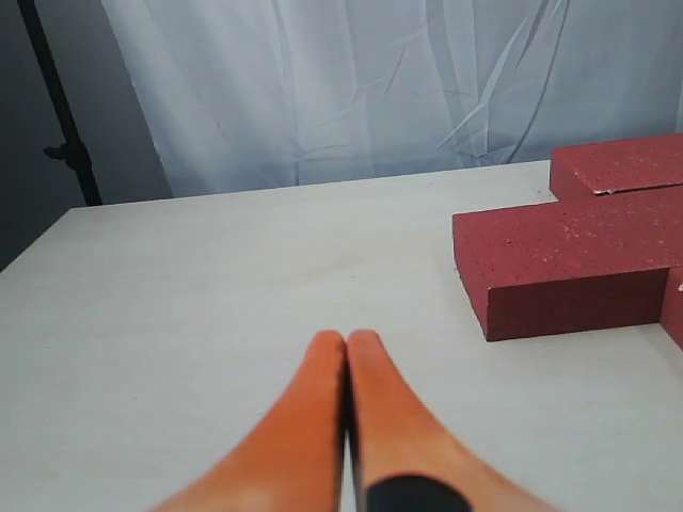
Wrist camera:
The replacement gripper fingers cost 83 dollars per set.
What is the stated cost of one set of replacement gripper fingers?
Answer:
83 dollars per set
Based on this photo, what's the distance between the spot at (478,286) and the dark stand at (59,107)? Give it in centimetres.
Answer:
60.3 cm
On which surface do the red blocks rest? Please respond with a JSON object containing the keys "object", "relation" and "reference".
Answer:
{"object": "red blocks", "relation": "on", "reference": "white table"}
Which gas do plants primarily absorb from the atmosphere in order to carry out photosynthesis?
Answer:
Plants primarily absorb carbon dioxide for photosynthesis.
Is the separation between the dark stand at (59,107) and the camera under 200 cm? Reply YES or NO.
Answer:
YES
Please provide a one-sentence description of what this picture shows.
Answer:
An orange two-fingered gripper is held over a pale tabletop with dark red blocks on the right, in front of a translucent whitish curtain and a black pole.
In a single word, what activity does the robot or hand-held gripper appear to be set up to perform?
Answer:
Manipulation
